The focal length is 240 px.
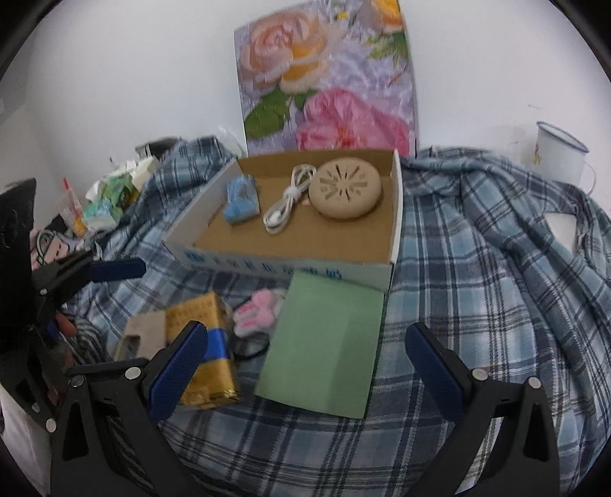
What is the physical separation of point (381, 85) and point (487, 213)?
0.217 metres

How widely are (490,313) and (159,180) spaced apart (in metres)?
0.514

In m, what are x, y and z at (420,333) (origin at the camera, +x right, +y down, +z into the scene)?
(0.051, 0.035, 0.091)

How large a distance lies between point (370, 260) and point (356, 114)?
8.87 inches

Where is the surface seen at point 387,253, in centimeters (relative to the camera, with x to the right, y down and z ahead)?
(7.5, -0.2, 20.3)

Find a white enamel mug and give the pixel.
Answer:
(559, 152)

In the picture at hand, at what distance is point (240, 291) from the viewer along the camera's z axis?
216 millimetres

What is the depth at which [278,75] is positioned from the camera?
0.300 metres

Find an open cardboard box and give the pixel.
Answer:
[290, 263]

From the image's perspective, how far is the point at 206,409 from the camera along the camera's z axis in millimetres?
136

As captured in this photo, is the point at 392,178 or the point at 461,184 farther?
the point at 392,178

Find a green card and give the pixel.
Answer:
(328, 344)

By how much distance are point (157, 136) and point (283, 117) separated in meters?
0.500

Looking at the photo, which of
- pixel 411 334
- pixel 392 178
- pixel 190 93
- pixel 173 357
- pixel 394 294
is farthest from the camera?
pixel 190 93

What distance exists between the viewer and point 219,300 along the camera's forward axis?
0.179 m

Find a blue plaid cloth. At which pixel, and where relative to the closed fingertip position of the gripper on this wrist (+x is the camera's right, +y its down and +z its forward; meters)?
(477, 306), offset (0.133, 0.003, 0.014)

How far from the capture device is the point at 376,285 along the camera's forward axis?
169mm

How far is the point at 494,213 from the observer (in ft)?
0.571

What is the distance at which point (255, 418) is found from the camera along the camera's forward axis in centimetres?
12.8

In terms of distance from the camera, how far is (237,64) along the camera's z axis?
1.029 ft

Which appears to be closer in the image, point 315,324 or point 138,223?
point 315,324
